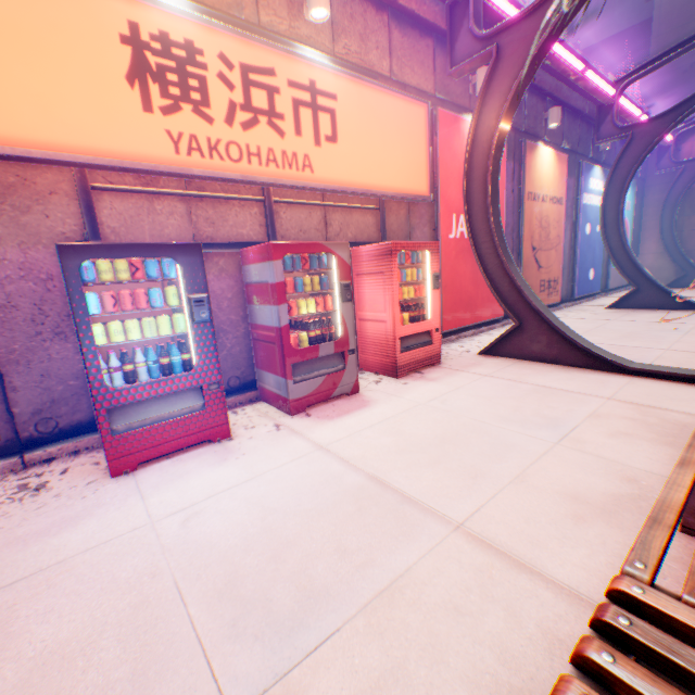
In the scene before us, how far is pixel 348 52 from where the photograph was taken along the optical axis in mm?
5336

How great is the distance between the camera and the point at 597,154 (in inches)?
475

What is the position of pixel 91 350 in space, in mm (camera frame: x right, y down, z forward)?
(-2152, 23, 2924)

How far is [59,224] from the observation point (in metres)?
3.51

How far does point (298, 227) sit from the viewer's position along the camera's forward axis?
517 centimetres

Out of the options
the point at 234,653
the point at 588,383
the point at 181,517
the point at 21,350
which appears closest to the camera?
the point at 234,653

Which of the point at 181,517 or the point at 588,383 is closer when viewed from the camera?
the point at 181,517

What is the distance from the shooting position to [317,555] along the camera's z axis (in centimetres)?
209

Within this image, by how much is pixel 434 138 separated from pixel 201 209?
4.81 m

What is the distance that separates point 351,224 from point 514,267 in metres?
2.82

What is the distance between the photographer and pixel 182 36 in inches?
147

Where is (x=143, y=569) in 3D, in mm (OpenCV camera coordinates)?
(-1220, 1331, 2082)

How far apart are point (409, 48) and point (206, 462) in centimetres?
736

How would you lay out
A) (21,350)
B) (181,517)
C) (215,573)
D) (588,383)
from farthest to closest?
(588,383)
(21,350)
(181,517)
(215,573)

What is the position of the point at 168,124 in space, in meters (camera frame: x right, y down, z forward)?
(-1.93, -2.41, 3.75)

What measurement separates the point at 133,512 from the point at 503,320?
895cm

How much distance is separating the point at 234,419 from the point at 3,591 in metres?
2.39

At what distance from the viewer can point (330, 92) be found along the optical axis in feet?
16.2

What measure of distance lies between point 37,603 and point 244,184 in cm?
434

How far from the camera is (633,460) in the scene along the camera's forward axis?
279 centimetres

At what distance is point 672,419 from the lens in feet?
11.2

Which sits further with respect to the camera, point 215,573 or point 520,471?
point 520,471

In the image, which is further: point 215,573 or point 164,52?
point 164,52
